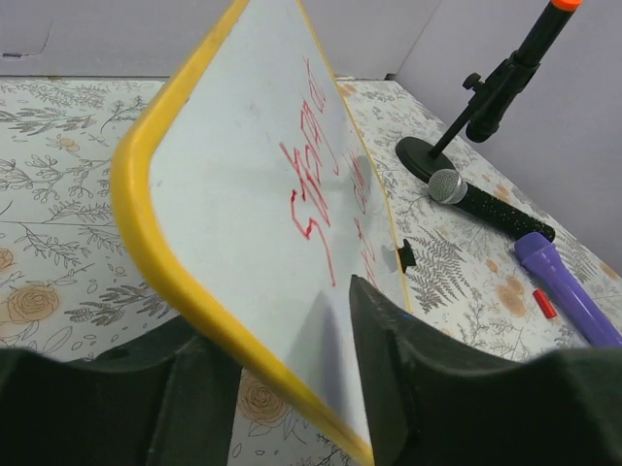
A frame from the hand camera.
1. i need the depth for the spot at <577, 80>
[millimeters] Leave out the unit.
700
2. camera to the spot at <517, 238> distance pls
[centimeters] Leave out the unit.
58.8
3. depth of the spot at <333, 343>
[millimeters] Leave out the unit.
141
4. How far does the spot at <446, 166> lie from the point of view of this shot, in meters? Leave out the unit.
0.632
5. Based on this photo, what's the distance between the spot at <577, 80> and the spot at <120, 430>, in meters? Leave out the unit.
0.899
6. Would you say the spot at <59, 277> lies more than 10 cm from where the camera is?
Yep
